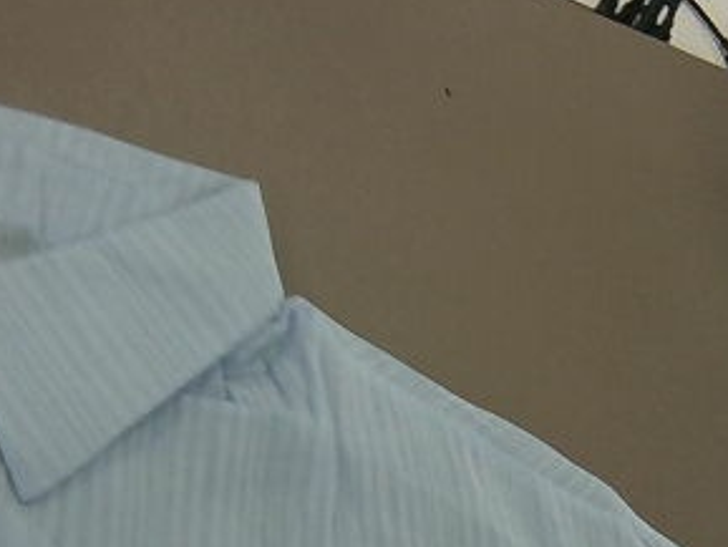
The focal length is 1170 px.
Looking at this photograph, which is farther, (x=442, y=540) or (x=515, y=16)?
(x=515, y=16)

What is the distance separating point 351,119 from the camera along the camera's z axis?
17.05 inches

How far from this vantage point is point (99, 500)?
12.15 inches

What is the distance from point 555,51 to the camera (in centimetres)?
52.3

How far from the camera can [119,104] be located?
14.87 inches

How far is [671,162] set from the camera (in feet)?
1.747

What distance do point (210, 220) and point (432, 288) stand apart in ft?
0.278

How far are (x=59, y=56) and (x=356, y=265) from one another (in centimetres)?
11.5

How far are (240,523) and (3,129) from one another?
13.3cm

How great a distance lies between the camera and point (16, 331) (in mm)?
320

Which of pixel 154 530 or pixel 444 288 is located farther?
pixel 444 288

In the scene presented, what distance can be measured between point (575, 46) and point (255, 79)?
18.0 cm

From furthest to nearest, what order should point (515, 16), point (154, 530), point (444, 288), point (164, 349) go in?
1. point (515, 16)
2. point (444, 288)
3. point (164, 349)
4. point (154, 530)

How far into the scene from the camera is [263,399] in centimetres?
35.3

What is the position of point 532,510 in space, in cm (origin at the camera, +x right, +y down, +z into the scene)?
(5.7, 8.0, 38.9)

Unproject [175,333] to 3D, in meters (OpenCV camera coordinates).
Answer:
(-0.056, 0.018, 0.348)

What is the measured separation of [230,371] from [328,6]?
168mm

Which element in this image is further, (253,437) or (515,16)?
(515,16)

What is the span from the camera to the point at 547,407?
1.368ft

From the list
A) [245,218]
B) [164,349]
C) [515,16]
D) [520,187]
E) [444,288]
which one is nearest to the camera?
[164,349]

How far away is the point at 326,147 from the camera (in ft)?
1.374

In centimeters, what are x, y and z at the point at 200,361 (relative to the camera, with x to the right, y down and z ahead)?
(-4.8, 2.6, 34.7)

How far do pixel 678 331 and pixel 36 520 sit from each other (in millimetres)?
282
